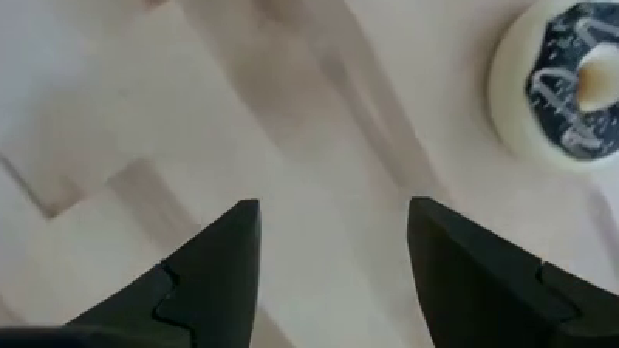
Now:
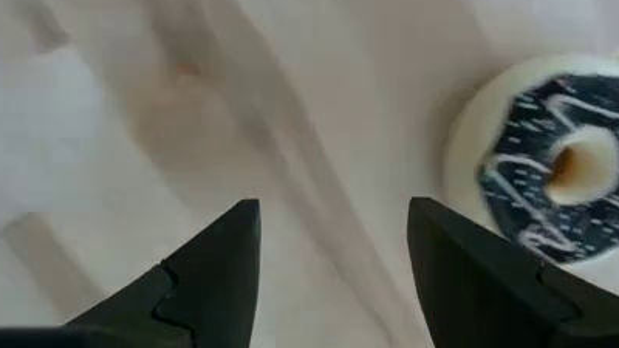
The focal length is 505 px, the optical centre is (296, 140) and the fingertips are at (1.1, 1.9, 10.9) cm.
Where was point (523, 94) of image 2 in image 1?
[554, 18]
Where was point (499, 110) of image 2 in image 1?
[536, 33]
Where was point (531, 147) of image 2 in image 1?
[565, 61]
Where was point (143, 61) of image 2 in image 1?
[236, 11]
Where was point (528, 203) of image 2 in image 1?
[566, 108]
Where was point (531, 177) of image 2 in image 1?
[566, 86]
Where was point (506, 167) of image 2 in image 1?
[548, 79]
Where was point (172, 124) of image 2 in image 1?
[262, 66]
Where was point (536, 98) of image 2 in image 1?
[564, 21]
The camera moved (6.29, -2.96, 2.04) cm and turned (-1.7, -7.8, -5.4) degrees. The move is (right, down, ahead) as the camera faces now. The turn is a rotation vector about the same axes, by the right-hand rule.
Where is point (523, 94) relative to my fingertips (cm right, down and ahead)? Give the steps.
Match in image 1: (554, 18)
Lens distortion: small
With the camera's turn undone = (554, 18) rotated by (1.7, 7.8, 5.4) degrees = (663, 21)
Parallax in x = 663 − 523 = 140 px
Pixels from centre = 663 − 296 = 367 px
Depth = (focal length × move right − pixels from centre × move ahead) / parallax = (505 × 6.29 − 367 × 2.04) / 140 = (3176.45 − 748.68) / 140 = 2427.77 / 140 = 17.3 cm
Right of the camera = (x − centre x) × depth / focal length = (523 − 296) × 17.3 / 505 = 7.8 cm
Down from the camera = (y − centre y) × depth / focal length = (94 − 140) × 17.3 / 505 = -1.6 cm
Offset = (right, down, depth) − fingertips = (7.8, -1.6, 17.3) − (1.1, 1.9, 10.9) = (6.7, -3.5, 6.4) cm
Between the fingers? no
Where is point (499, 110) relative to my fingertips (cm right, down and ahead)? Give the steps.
Match in image 1: (536, 33)
Lens distortion: small
With the camera's turn undone = (536, 33) rotated by (1.7, 7.8, 5.4) degrees = (640, 36)
Parallax in x = 640 − 499 = 141 px
Pixels from centre = 640 − 296 = 344 px
Depth = (focal length × move right − pixels from centre × move ahead) / parallax = (505 × 6.29 − 344 × 2.04) / 141 = (3176.45 − 701.76) / 141 = 2474.69 / 141 = 17.6 cm
Right of the camera = (x − centre x) × depth / focal length = (499 − 296) × 17.6 / 505 = 7.1 cm
Down from the camera = (y − centre y) × depth / focal length = (110 − 140) × 17.6 / 505 = -1.0 cm
Offset = (right, down, depth) − fingertips = (7.1, -1.0, 17.6) − (1.1, 1.9, 10.9) = (6.0, -2.9, 6.7) cm
Between the fingers? no
